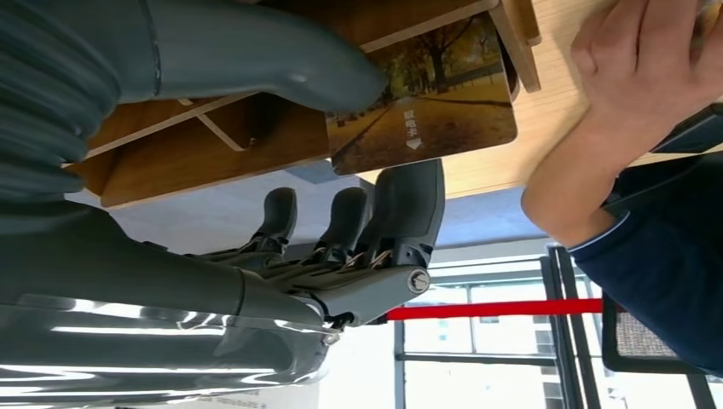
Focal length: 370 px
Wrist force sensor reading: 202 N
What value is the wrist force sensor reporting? The wrist force sensor is reporting 202 N.
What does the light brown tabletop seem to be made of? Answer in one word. Wood
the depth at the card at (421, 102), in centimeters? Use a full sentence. Measured from the camera, the card at (421, 102) is 11.4 centimetres away.
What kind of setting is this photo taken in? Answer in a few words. Indoors, in a room with large windows
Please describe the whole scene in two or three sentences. A dark grey robotic hand is holding a card with an autumn tree picture on it, next to a brown wooden object on a light wooden table. A person's hand and dark blue sleeve are visible on the right. The view is tilted, with bright windows and a red strip in the background.
